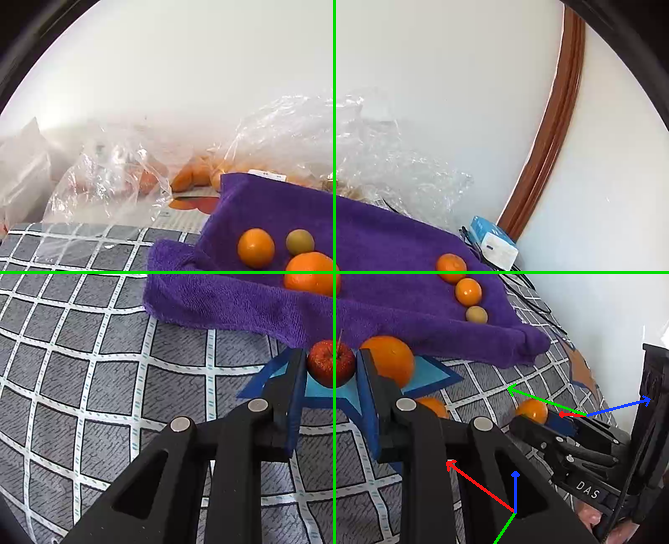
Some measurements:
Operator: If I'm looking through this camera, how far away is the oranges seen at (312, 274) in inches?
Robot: 6.9
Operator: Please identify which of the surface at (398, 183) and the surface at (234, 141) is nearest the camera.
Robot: surface at (234, 141)
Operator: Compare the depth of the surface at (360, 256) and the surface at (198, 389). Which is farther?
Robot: surface at (360, 256)
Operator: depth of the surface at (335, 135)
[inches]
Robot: 14.3
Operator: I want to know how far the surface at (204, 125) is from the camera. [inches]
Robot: 12.8
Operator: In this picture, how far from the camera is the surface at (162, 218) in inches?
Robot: 9.2
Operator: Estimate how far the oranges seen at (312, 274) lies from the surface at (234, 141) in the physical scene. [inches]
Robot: 11.1
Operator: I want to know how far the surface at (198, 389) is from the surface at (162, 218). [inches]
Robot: 8.2
